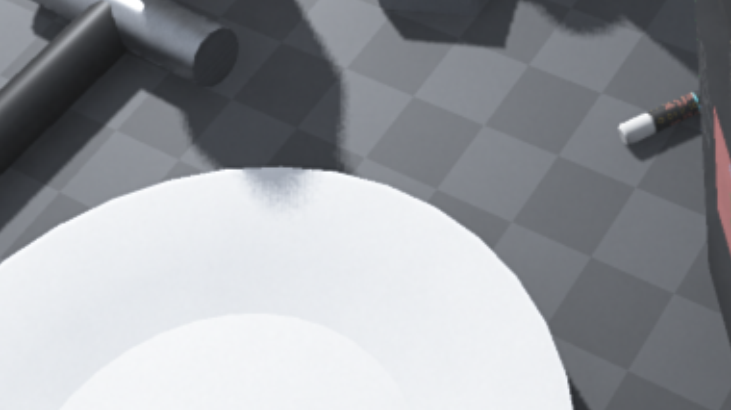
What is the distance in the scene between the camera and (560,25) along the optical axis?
581 millimetres

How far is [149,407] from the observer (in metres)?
0.516

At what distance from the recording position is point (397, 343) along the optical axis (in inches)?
19.81

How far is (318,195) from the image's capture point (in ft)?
1.748

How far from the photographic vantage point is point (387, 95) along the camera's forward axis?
1.903 ft

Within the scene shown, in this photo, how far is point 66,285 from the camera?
1.775ft

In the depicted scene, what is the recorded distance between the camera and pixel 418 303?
19.87 inches
